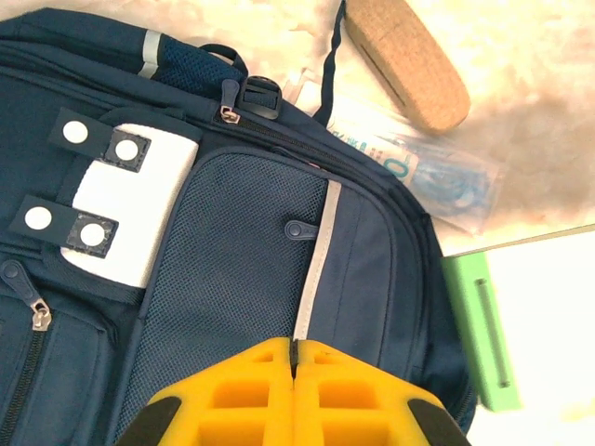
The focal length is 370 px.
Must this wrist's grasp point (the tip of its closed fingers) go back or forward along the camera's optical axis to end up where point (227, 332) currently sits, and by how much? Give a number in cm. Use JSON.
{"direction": "forward", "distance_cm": 13.9}

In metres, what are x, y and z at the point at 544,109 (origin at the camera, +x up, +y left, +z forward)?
(0.126, -0.273, 0.390)

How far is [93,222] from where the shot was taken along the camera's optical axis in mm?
230

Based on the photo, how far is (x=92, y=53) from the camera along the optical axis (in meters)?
0.27

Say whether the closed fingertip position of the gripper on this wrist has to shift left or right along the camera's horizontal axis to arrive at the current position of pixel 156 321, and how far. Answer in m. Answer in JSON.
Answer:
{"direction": "left", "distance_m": 0.083}

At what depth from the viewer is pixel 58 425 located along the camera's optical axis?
21.5 cm

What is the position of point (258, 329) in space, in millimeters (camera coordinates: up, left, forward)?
(-67, 21, 237)

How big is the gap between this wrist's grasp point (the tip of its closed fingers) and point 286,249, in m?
0.15

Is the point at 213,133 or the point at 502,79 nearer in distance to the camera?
the point at 213,133

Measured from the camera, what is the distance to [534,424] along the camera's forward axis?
34.7 centimetres

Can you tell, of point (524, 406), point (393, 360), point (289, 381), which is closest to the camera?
point (289, 381)

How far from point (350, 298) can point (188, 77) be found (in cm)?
20.7

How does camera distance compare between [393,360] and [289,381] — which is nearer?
[289,381]

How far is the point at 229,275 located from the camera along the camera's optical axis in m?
0.23

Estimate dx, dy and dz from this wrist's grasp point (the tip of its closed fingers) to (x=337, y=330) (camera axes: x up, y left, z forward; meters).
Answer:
(-0.036, -0.031, 0.153)

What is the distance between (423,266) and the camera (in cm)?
27.4

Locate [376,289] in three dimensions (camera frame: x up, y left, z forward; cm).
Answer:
(-4.4, -5.9, 25.4)

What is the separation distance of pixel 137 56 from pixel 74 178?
0.11 metres

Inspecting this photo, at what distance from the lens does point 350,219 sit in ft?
0.83

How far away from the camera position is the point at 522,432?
0.34m

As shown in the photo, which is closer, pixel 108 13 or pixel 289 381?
pixel 289 381

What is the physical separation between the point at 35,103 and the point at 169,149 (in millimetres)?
94

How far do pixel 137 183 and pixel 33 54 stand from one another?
0.12 meters

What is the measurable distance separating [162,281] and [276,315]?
0.247 ft

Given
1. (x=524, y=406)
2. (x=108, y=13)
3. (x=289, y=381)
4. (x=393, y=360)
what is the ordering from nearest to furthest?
(x=289, y=381), (x=524, y=406), (x=393, y=360), (x=108, y=13)

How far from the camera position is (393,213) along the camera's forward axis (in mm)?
280

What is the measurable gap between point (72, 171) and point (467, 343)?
267 millimetres
